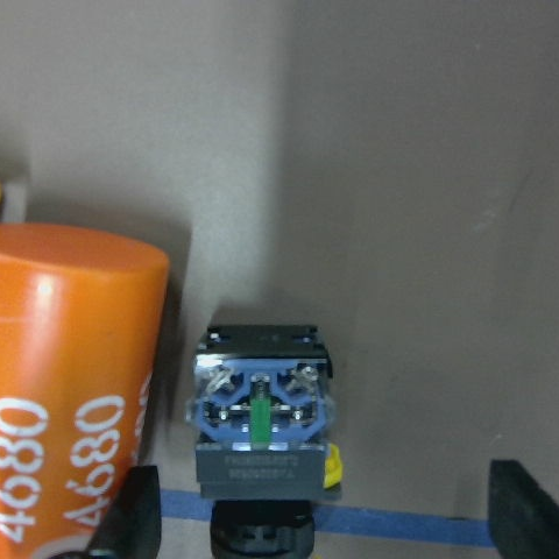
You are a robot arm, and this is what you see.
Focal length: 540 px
To line the gripper up with the orange cyl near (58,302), it should move 5.8 cm to the left and 5.8 cm up.
The picture puts the orange cyl at a depth of 11.2 cm.
